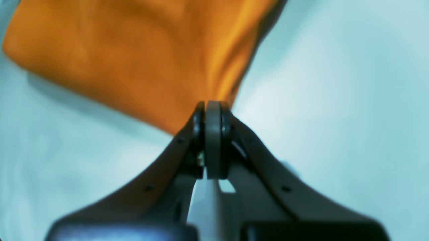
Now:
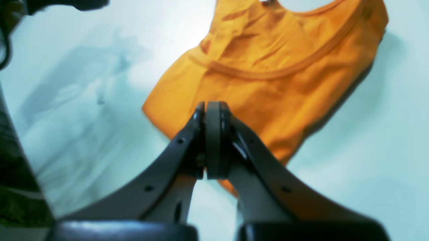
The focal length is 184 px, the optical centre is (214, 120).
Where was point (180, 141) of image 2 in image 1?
on the gripper
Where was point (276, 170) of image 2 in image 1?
on the gripper
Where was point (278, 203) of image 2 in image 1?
on the gripper
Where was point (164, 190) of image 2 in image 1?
on the gripper
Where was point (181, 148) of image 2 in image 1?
on the gripper
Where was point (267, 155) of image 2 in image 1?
on the gripper
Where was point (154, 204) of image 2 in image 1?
on the gripper
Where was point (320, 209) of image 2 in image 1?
on the gripper
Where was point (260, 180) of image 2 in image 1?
on the gripper
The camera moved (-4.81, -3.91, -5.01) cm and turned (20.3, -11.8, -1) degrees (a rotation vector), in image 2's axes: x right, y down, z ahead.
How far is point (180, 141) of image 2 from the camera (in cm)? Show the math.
In image 1: it moves with the camera, so can't triangulate
Depth by eye ≈ 8.5 cm
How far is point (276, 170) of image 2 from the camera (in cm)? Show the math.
In image 1: it moves with the camera, so can't triangulate
Depth by eye ≈ 6.6 cm
